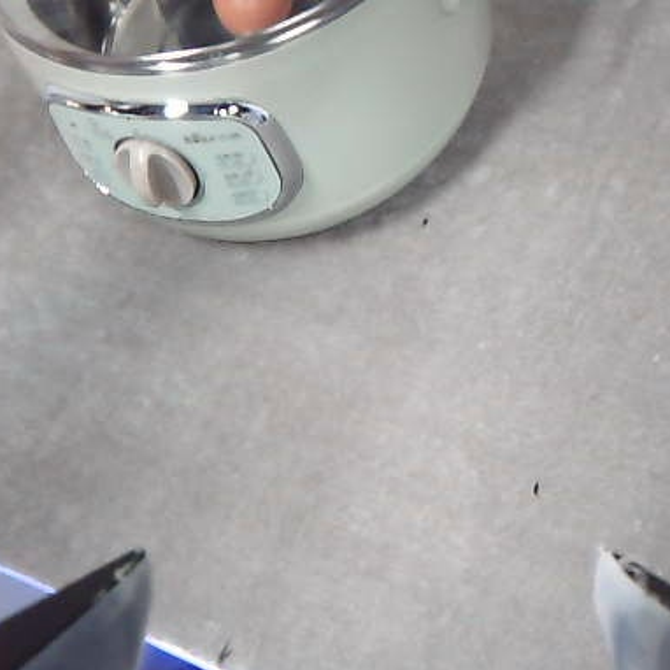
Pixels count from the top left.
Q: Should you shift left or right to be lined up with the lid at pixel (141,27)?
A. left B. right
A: A
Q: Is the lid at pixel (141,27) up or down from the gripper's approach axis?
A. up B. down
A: A
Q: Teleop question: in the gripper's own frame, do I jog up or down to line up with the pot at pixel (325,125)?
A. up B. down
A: A
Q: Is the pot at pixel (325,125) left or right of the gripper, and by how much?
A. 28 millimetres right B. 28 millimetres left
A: B
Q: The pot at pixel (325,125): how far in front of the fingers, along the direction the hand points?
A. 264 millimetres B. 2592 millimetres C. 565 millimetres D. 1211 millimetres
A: A
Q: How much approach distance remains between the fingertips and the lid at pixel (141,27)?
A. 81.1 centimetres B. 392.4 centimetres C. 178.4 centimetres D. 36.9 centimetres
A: D
